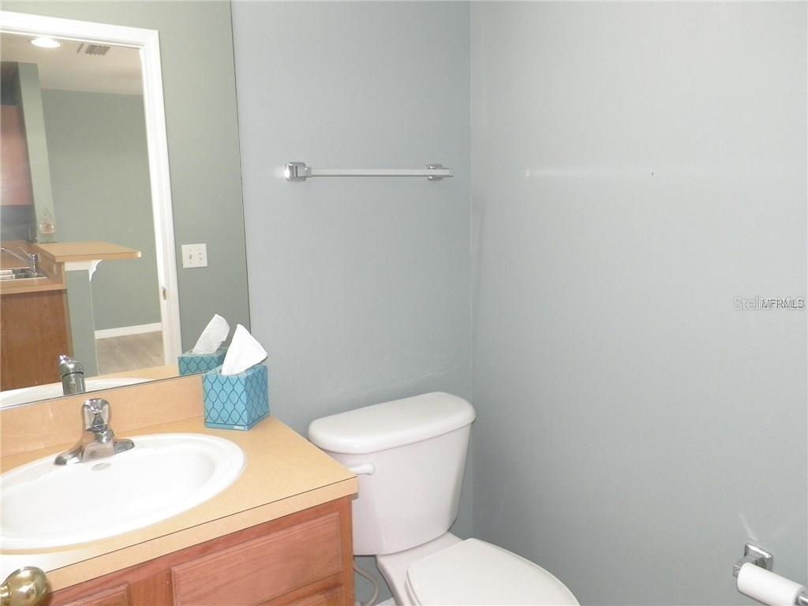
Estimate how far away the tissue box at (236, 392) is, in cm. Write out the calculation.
Edge pixels: (246, 369), (246, 430)
Real span ≈ 14.7 cm
Span in the image = 430 - 369 = 61 px
Focal length ≈ 580 px
Depth = focal length * real span / span in the image = 580 * 14.7 / 61 = 139.8 cm
